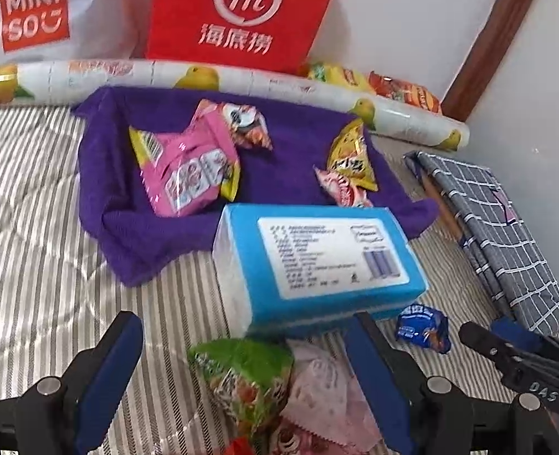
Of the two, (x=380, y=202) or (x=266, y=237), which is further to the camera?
(x=380, y=202)

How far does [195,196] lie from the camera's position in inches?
10.46

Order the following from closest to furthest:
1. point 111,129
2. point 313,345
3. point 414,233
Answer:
point 313,345 < point 111,129 < point 414,233

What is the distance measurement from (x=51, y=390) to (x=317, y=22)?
0.480 meters

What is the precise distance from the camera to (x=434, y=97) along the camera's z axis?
0.645m

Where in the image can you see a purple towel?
[295,154]

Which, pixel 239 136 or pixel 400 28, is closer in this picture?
pixel 239 136

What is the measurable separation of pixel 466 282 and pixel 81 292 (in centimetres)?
41.3

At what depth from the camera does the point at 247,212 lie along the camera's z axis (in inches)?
9.38

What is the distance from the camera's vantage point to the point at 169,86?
35.7 cm

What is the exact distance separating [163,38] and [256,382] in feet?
1.313

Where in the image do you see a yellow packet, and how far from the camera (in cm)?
(353, 157), 38.8 cm

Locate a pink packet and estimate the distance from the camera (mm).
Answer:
[190,171], 264 mm

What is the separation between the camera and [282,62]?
1.444 ft

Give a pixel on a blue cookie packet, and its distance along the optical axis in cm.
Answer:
(422,326), 28.4 cm

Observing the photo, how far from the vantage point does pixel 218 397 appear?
18.0cm

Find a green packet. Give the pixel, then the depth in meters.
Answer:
[245,376], 0.166 meters

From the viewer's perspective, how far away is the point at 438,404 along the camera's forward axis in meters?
0.068

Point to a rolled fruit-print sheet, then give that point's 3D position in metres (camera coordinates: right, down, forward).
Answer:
(195, 82), at (-0.095, -0.171, 0.367)

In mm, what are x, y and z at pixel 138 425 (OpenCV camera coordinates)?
(-83, 122, 170)

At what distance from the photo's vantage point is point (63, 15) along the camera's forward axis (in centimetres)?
26.6

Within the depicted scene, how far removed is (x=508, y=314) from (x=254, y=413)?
34.8 centimetres

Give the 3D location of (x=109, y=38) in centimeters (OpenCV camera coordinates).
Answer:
(-20.0, -23.2, 32.9)
